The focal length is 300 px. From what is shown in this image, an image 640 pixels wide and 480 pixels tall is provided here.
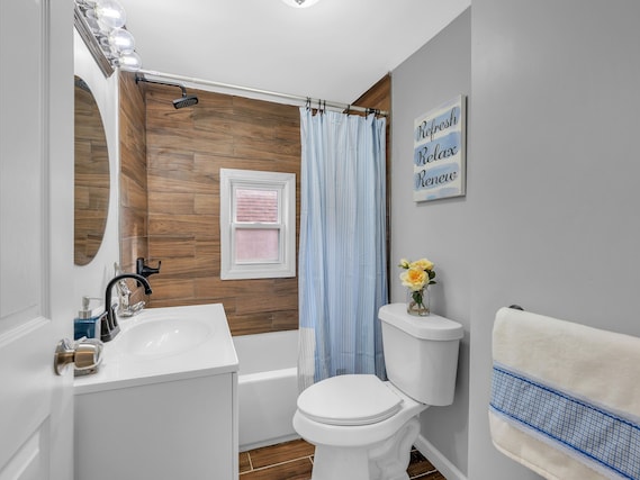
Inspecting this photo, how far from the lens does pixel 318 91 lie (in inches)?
94.4

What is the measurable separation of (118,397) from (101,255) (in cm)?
79

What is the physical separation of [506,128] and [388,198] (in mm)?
1275

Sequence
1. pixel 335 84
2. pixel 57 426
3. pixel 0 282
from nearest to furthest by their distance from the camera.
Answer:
1. pixel 0 282
2. pixel 57 426
3. pixel 335 84

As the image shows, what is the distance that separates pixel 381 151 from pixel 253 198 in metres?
1.12

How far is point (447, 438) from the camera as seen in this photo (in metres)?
1.67

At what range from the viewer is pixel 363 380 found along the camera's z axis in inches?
65.1

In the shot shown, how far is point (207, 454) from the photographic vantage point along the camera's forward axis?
97 cm

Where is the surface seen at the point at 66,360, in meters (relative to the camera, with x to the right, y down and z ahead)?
(-0.56, 0.27, 0.65)

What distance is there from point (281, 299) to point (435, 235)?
1414mm

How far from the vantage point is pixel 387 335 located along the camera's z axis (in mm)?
1705

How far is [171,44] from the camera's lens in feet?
5.83

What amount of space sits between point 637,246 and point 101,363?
1505mm

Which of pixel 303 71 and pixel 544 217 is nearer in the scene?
pixel 544 217

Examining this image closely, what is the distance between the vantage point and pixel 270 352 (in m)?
2.52

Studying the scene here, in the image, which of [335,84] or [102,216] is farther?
[335,84]

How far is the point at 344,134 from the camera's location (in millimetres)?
2004

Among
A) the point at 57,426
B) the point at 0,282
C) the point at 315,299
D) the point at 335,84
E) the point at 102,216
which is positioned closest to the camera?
the point at 0,282

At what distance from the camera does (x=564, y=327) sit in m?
0.72

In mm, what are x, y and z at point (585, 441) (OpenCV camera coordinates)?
(571, 433, 661)

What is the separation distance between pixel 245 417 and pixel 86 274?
121 cm

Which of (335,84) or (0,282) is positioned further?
(335,84)

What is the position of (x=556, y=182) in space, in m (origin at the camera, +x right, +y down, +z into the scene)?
(0.60, -0.15, 0.78)
